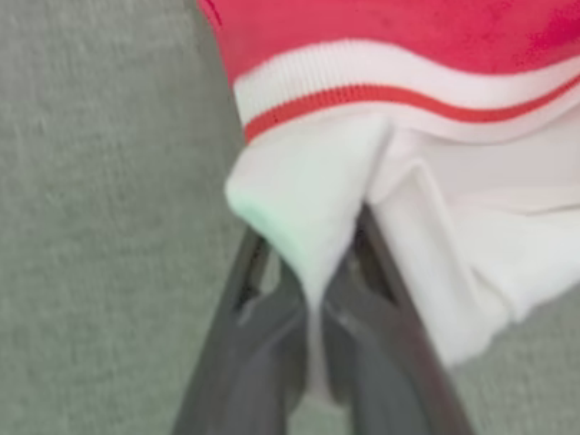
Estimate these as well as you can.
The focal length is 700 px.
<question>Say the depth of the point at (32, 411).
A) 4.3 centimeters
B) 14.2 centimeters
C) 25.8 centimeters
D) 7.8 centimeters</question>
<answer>B) 14.2 centimeters</answer>
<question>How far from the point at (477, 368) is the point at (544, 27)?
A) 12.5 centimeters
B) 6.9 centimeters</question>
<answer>B) 6.9 centimeters</answer>
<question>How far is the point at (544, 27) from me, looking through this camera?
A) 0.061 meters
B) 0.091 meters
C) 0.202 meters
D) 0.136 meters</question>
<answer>D) 0.136 meters</answer>
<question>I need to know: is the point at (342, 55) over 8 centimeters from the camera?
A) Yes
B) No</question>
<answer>A) Yes</answer>
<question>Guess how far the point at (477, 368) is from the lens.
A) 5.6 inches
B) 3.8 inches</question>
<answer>A) 5.6 inches</answer>
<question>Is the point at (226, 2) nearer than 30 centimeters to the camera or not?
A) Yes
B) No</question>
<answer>A) Yes</answer>
